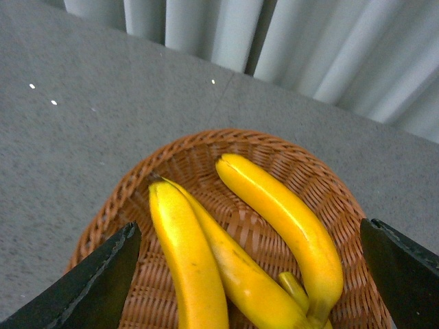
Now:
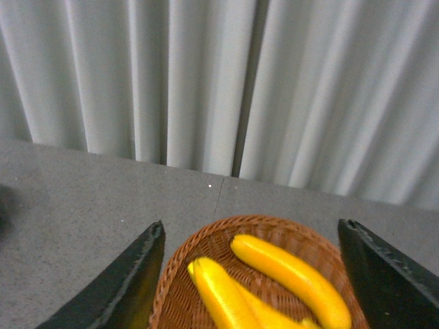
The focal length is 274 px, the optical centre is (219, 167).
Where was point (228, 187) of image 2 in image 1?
[236, 87]
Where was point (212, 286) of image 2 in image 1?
[169, 223]
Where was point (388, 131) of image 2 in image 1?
out of view
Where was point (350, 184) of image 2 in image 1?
[394, 109]
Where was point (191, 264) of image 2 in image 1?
[153, 184]
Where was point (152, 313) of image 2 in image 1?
[86, 242]
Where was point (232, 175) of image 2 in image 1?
[246, 72]
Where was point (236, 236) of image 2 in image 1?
[224, 156]
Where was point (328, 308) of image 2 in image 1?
[317, 269]
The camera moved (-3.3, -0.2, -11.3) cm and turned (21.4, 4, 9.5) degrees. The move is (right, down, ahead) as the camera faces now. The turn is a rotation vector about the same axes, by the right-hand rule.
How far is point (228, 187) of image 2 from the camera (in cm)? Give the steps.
Match in image 1: (236, 87)
Lens distortion: small
Corrected for the turn = (236, 87) rotated by (-21.4, -4, -9.5) degrees = (212, 191)
Disparity in x = 212 − 228 = -16 px
Pixels from centre = 212 − 219 = -7 px
Depth = (focal length × move right − pixels from centre × move ahead) / disparity = (274 × (-3.3) − (-7) × (-11.3)) / (-16) = (-904.2 − 79.1) / (-16) = -983.3 / (-16) = 61.5 cm
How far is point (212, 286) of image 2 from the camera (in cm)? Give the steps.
Match in image 1: (169, 223)
Lens distortion: small
Corrected for the turn = (169, 223) rotated by (-21.4, -4, -9.5) degrees = (160, 358)
Disparity in y = 358 − 286 = 72 px
Pixels from centre = 358 − 167 = 191 px
Depth = (focal length × move down − pixels from centre × move ahead) / disparity = (274 × (-0.2) − 191 × (-11.3)) / 72 = (-54.8 − (-2158.3)) / 72 = 2103.5 / 72 = 29.2 cm
